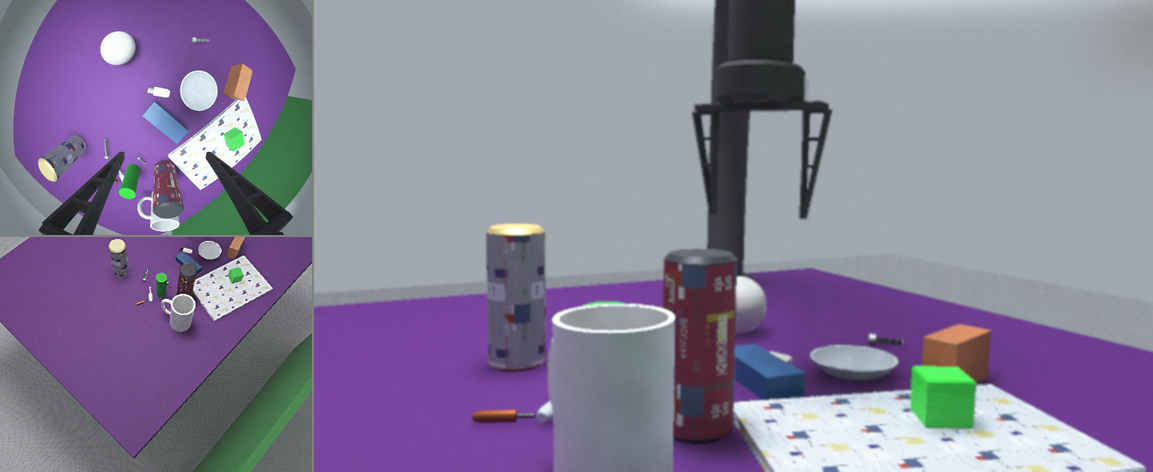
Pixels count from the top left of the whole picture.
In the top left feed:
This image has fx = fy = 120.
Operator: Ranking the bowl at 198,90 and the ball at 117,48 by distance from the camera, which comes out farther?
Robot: The bowl.
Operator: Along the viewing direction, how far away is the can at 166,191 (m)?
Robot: 0.184 meters.
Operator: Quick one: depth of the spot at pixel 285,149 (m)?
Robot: 0.302 meters.
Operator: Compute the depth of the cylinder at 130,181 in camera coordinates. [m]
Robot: 0.227 meters.
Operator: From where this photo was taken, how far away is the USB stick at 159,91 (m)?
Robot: 0.242 meters.
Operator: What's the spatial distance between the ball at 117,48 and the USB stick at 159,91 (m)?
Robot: 0.115 meters.
